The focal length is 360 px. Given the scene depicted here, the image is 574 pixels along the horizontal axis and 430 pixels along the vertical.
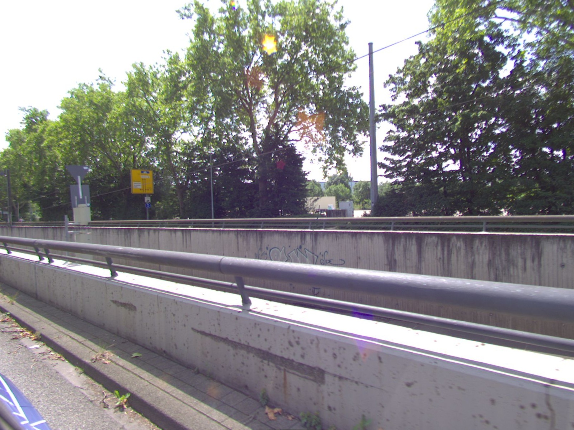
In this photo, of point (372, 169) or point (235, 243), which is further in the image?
point (372, 169)

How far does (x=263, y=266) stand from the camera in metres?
13.7

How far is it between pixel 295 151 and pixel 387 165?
24.6 feet

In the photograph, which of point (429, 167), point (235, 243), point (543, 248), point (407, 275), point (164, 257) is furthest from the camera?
point (429, 167)

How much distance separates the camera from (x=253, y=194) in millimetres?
32493

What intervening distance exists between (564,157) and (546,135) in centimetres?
182

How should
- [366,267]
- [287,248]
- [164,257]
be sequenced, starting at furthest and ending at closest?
[164,257] → [287,248] → [366,267]

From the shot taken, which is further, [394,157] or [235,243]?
[394,157]

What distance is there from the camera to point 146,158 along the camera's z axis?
46788 millimetres

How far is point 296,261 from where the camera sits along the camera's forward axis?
41.3 ft

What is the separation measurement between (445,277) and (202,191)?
30.5 m

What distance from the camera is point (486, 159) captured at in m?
19.3

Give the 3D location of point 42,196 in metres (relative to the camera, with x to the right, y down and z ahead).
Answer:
(-40.87, -3.04, 60.58)

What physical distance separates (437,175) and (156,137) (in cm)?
3272

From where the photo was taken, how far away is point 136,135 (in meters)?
40.5

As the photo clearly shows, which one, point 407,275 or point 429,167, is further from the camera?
point 429,167

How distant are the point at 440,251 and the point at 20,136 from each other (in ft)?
235

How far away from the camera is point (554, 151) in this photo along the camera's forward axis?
16.3 meters

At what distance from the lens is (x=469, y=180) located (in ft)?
63.4

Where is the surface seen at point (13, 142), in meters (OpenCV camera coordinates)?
(-44.13, -11.40, 58.48)

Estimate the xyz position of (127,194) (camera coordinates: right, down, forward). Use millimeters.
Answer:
(-19664, -2527, 44350)

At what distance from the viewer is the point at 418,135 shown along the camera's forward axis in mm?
18451

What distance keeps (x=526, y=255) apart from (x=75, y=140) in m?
40.6
